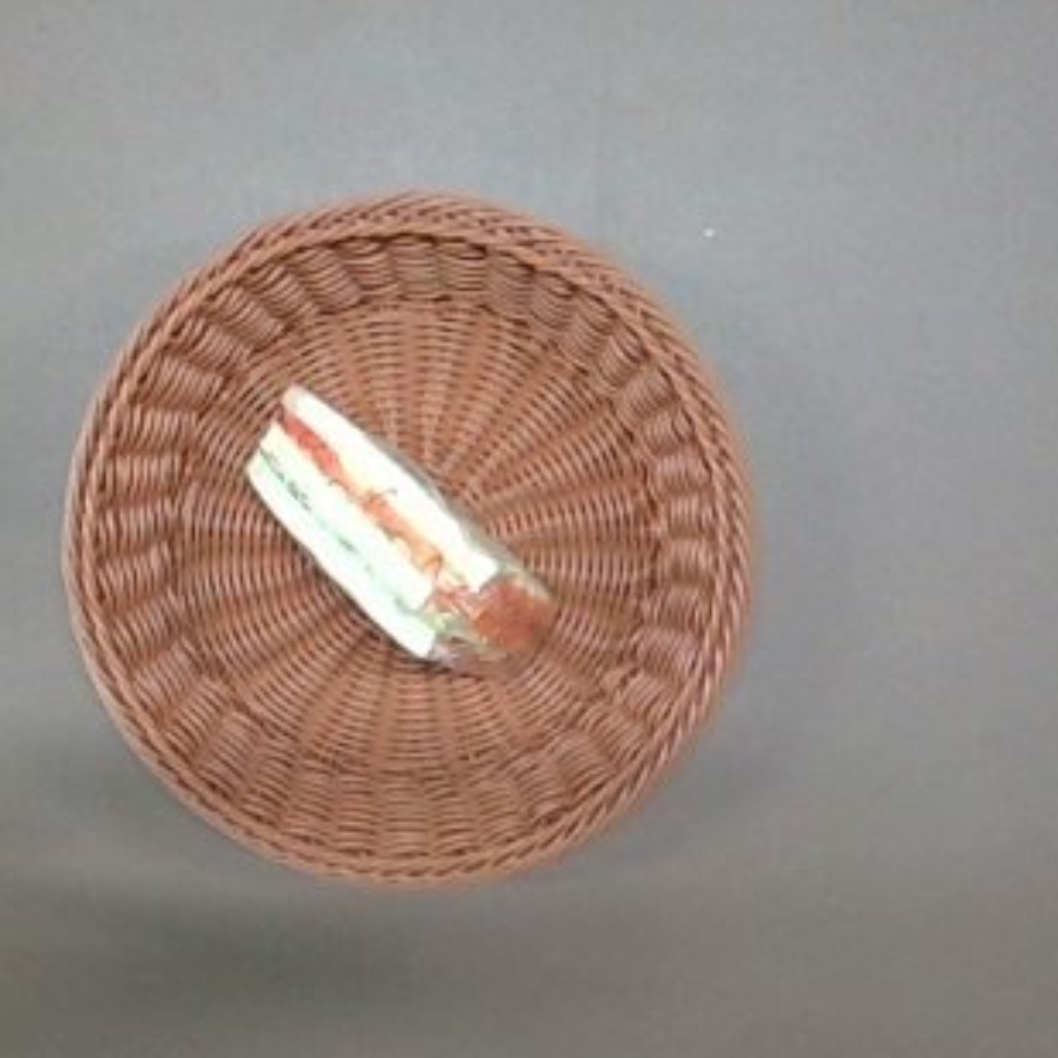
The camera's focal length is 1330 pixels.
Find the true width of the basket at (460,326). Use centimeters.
I'd estimate 29.0cm.
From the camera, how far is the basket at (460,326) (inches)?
23.1in.
